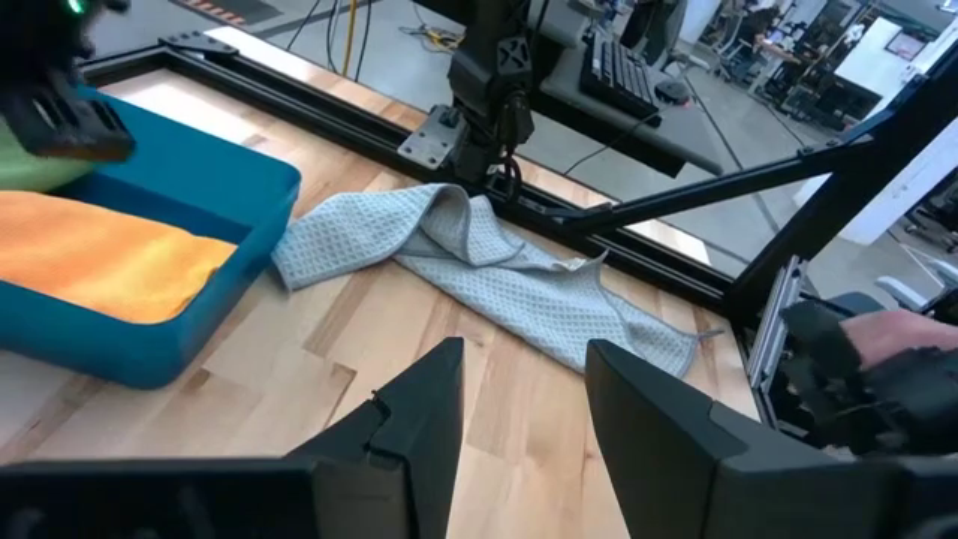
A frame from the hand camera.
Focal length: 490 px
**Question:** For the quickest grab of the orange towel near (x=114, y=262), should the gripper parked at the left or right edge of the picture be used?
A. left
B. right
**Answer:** A

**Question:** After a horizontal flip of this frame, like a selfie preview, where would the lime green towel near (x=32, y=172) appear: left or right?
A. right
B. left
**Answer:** A

